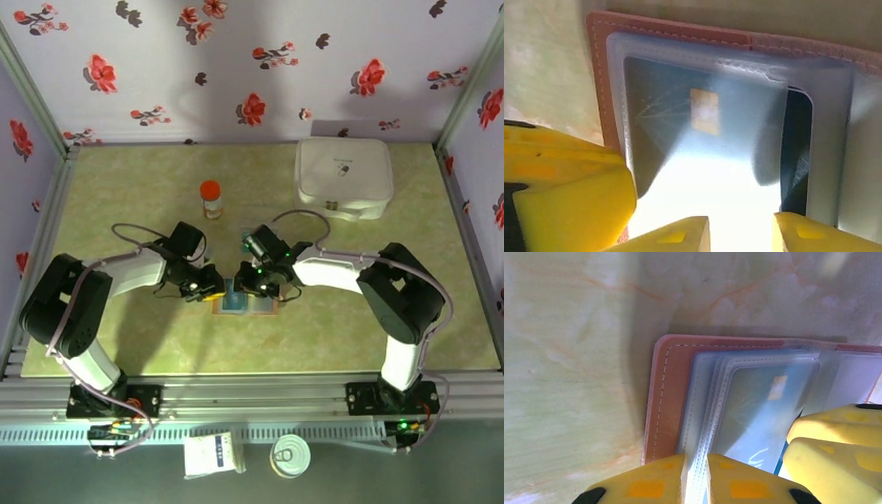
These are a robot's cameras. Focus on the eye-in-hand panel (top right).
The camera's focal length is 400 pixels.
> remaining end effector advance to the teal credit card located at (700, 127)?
2.4 cm.
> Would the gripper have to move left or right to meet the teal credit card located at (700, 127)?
Left.
